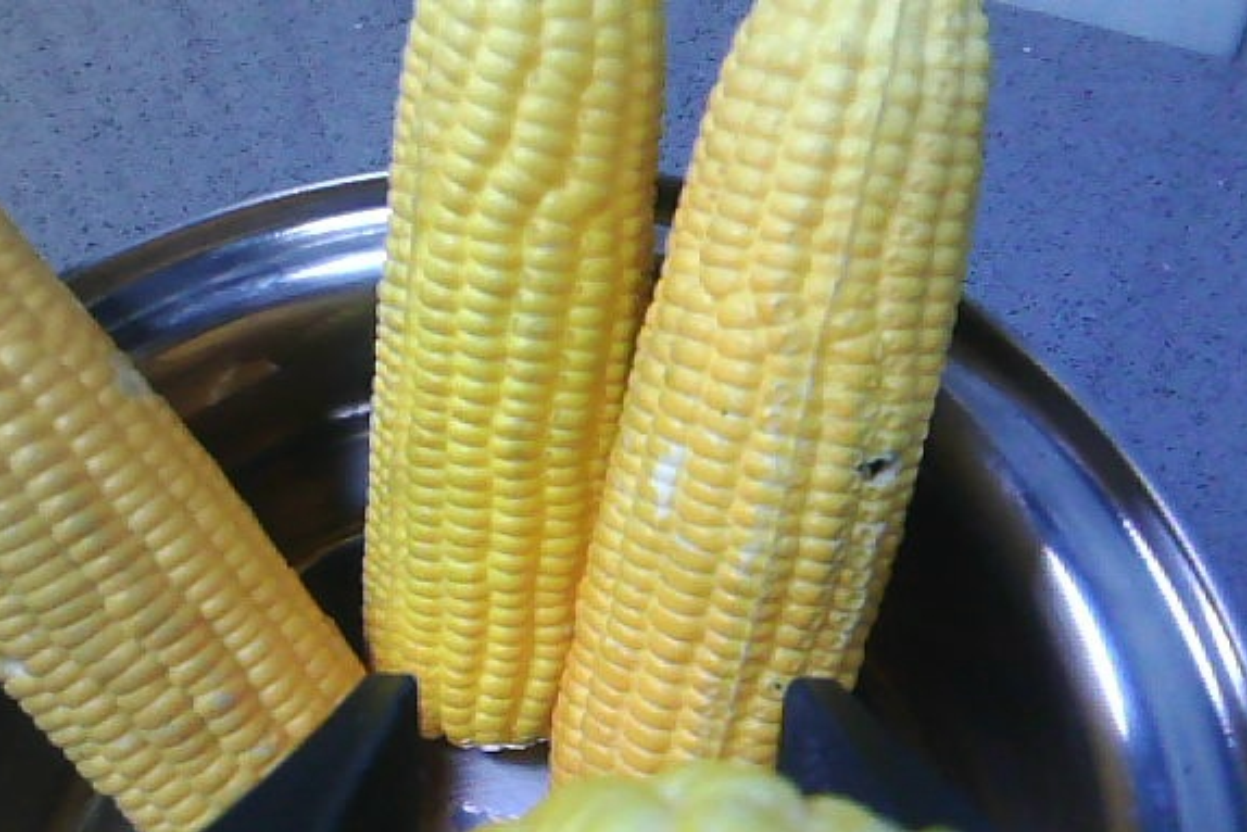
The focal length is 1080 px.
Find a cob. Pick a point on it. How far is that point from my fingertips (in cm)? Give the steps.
Where the fingertips would meet: at (609, 756), depth ≈ 12.0 cm
Cob: at (783, 389), depth ≈ 16.1 cm
Ahead = object depth - fingertip depth = 16.1 - 12.0 = 4.1 cm
Right of the fingertips ≈ 2.6 cm
Down from the fingertips ≈ -4.5 cm
Distance = √(ahead² + right² + down²) = √(4.1² + 2.6² + (-4.5)²) = 6.6 cm
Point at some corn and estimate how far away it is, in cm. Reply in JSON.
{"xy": [87, 548], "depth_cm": 17.2}
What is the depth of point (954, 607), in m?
0.191
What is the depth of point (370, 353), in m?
0.229
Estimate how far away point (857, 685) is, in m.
0.216
